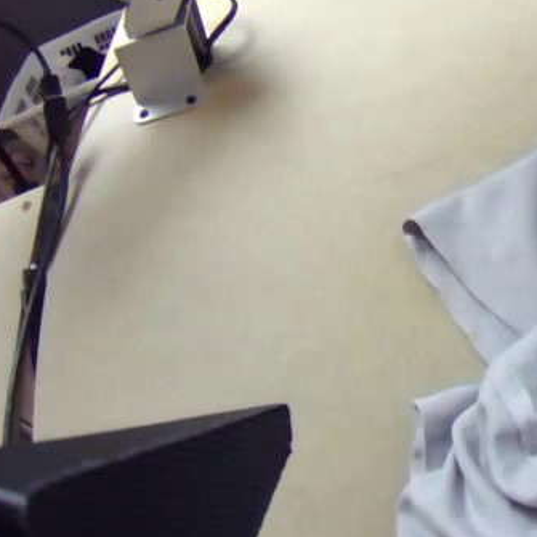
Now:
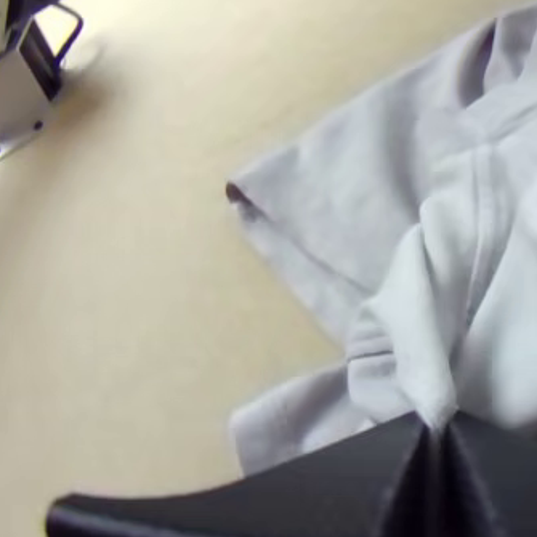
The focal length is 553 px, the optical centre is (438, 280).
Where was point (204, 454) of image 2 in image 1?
[380, 432]
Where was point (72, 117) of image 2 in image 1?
[229, 101]
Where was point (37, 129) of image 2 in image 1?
[190, 102]
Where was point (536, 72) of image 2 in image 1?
out of view
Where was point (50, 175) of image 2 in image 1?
[208, 154]
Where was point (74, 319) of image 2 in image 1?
[250, 301]
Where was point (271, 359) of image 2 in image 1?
[436, 369]
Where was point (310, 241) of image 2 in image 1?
[473, 282]
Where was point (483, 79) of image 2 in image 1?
out of view
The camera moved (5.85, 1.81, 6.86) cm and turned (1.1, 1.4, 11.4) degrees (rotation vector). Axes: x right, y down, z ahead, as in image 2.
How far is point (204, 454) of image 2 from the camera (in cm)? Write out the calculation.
Same point in image 1: (380, 432)
Lens distortion: too large to triangulate
Estimated depth ~ 16.3 cm
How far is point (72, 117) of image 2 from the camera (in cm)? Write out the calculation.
Same point in image 1: (229, 101)
Lens distortion: too large to triangulate
Estimated depth ~ 29.3 cm
